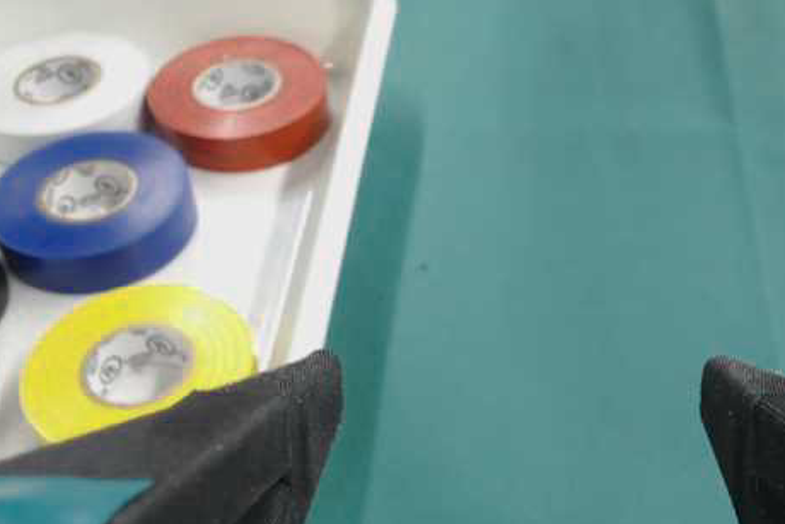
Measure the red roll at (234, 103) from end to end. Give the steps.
Actual span: about 7.5 cm
Edges: (147, 103), (326, 103)
Apparent span = 326 - 147 = 179 px
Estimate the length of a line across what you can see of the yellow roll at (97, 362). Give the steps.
Actual span: about 7.3 cm
Edges: (21, 388), (240, 316)
Apparent span = sqrt((240 - 21)^2 + (388 - 316)^2) = 231 px
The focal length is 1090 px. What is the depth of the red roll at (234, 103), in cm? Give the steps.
Distance from the camera = focal length * actual span / apparent span = 1090 * 7.5 / 179 = 45.7 cm
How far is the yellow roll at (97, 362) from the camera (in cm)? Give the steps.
Distance from the camera = focal length * actual span / apparent span = 1090 * 7.3 / 231 = 34.4 cm
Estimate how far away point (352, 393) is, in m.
0.375
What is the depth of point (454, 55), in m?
0.517
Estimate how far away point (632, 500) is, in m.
0.344
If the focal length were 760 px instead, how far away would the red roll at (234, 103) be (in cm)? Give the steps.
Distance from the camera = focal length * actual span / apparent span = 760 * 7.5 / 179 = 31.8 cm
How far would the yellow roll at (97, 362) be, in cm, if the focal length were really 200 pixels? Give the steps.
Distance from the camera = focal length * actual span / apparent span = 200 * 7.3 / 231 = 6.3 cm
